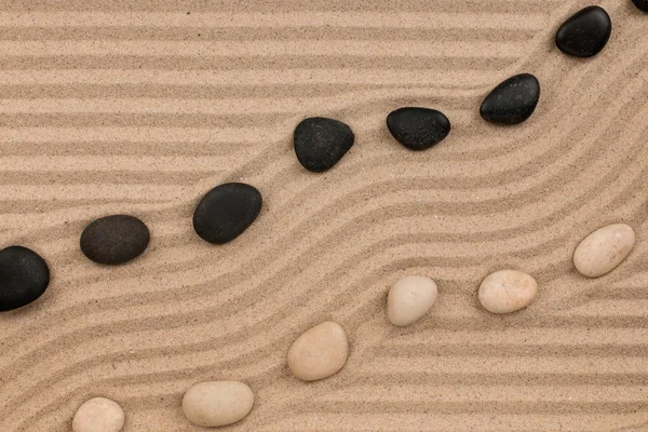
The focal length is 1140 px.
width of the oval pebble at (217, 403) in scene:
2.1 centimetres
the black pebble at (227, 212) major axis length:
3.6 centimetres
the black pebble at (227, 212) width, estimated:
2.5 centimetres
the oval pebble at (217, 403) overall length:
3.3 centimetres
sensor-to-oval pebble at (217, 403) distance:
53.9 centimetres
